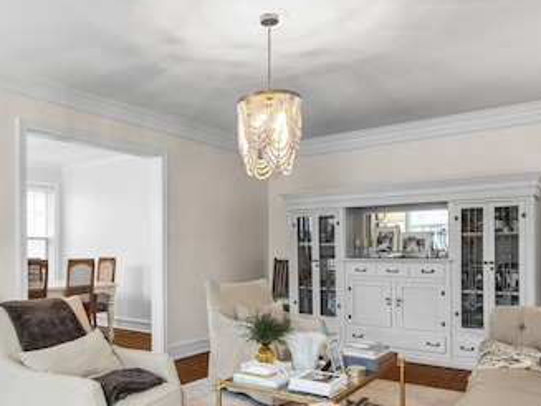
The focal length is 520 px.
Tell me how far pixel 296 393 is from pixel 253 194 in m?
4.14

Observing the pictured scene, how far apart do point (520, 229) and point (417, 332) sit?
1.31 m

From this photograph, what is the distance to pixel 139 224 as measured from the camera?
7.26m

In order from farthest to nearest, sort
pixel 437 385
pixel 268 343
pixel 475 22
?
pixel 437 385 > pixel 475 22 > pixel 268 343

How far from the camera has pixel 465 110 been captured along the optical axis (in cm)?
537

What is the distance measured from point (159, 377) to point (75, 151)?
510 cm

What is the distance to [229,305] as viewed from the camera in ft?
13.4

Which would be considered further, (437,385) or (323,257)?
(323,257)

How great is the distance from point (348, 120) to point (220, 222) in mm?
1743

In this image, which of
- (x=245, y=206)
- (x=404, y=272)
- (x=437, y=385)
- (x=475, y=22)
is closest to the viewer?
(x=475, y=22)

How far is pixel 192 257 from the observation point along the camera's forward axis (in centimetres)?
542

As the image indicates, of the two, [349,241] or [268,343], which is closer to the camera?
[268,343]

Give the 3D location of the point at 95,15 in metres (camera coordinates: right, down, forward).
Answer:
(-1.01, -1.06, 2.98)

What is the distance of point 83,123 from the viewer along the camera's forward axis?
4.40 meters

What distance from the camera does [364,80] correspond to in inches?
171

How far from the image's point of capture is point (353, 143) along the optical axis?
20.2 feet

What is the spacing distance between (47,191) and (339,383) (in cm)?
669

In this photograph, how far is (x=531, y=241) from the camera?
15.9ft

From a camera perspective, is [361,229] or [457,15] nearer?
[457,15]

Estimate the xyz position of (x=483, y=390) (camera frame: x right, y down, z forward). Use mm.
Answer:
(1035, 926, 2601)

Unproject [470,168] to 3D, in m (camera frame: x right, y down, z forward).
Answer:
(1.97, -0.32, 5.54)

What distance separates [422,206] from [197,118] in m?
2.51

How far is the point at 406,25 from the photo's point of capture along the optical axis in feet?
11.0
